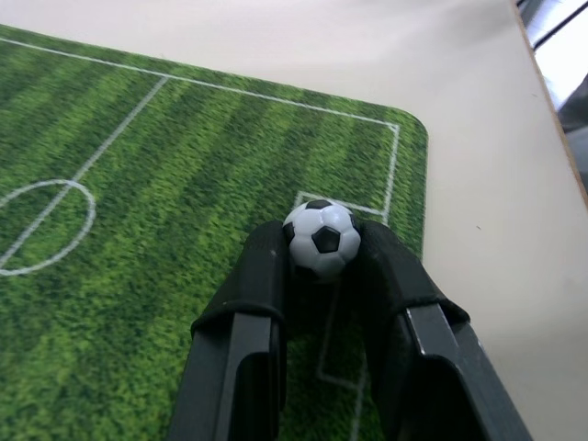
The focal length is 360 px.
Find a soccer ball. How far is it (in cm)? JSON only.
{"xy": [319, 236], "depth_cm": 8.6}
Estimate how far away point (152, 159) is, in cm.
13.5
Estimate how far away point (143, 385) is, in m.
0.086
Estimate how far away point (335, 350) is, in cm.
9.2
